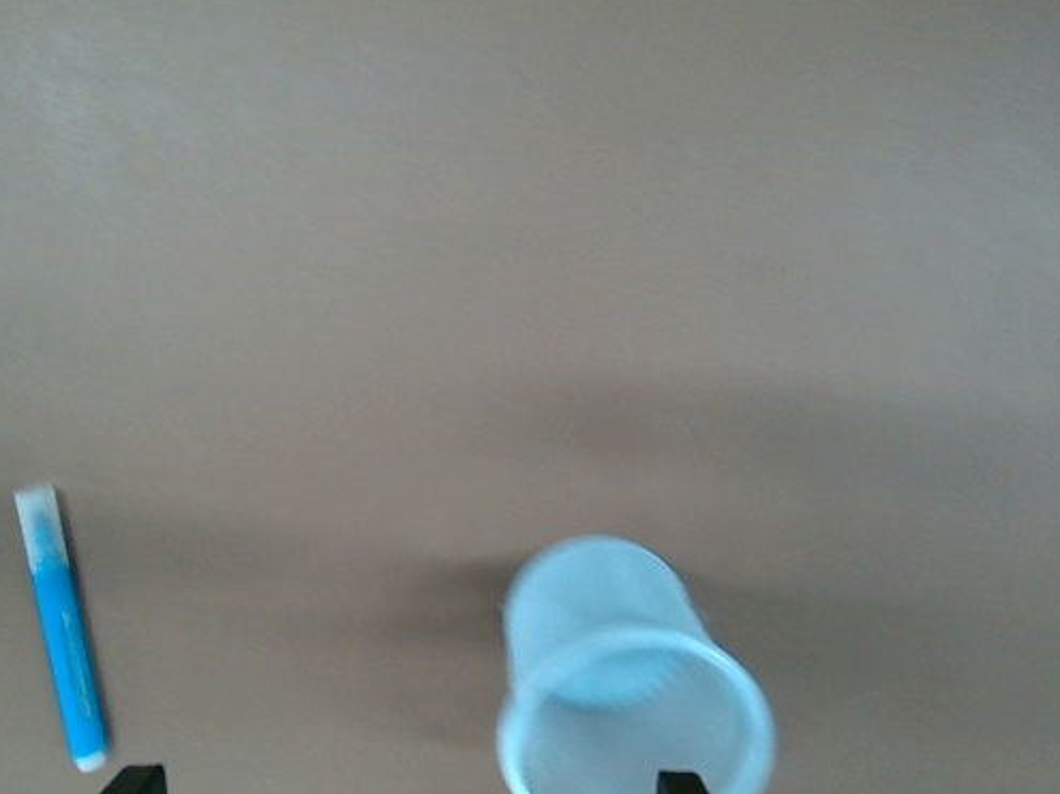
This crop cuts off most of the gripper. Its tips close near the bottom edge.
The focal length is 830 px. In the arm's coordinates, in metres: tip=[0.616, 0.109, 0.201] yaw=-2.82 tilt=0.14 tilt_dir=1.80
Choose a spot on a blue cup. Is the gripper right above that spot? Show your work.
Blue cup: at (626, 694)
Spot straight below the gripper: (452, 510)
Error right in the image ≈ 0.077 m
Error up in the image ≈ -0.086 m
Image right, in the arm's axes = (cos(yaw), sin(yaw)) = (cos(-2.82), sin(-2.82)) = (-0.949, -0.316)
Image up, in the arm's axes = (-sin(yaw), cos(yaw)) = (0.316, -0.949)
Move = error right × image right + error up × image up = 0.077 × (-0.949, -0.316) + (-0.086) × (0.316, -0.949) = (-0.100, 0.057) m
Goal = tip + move = (0.616, 0.109) + (-0.100, 0.057) = (0.516, 0.166) m
Distance to move = √((-0.100)² + 0.057²) = 0.115 m
Lined up (within 0.02 m)? 0.115 ≥ 0.02, so no
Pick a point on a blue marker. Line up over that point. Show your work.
Blue marker: at (39, 518)
Spot straight below the gripper: (452, 510)
Error right in the image ≈ -0.177 m
Error up in the image ≈ -0.001 m
Image right, in the arm's axes = (cos(yaw), sin(yaw)) = (cos(-2.82), sin(-2.82)) = (-0.949, -0.316)
Image up, in the arm's axes = (-sin(yaw), cos(yaw)) = (0.316, -0.949)
Move = error right × image right + error up × image up = -0.177 × (-0.949, -0.316) + (-0.001) × (0.316, -0.949) = (0.168, 0.057) m
Goal = tip + move = (0.616, 0.109) + (0.168, 0.057) = (0.784, 0.166) m
Distance to move = √(0.168² + 0.057²) = 0.177 m
Lined up already (within 0.02 m)? 0.177 ≥ 0.02, so no
